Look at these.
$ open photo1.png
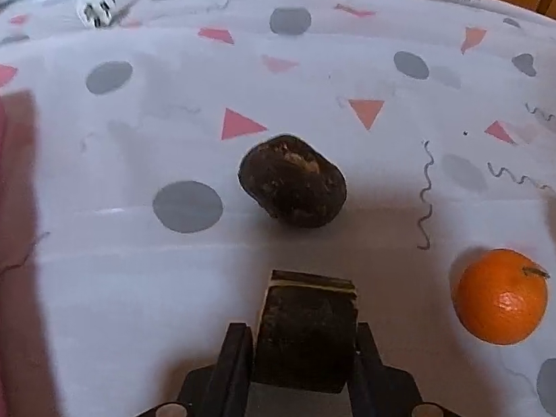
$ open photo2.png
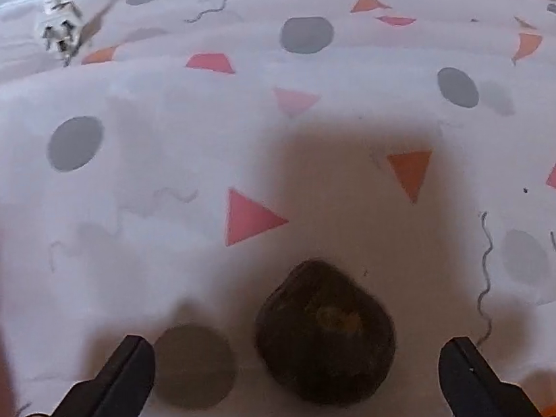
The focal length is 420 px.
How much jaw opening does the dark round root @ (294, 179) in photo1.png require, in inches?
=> 1.8 inches
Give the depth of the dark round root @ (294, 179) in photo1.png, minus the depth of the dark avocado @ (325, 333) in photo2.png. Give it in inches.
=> 1.7 inches
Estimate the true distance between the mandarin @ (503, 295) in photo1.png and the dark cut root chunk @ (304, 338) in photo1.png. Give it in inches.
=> 3.3 inches
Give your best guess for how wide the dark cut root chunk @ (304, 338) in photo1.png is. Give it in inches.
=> 1.0 inches
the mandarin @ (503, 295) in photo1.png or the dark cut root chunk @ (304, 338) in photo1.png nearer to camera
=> The dark cut root chunk
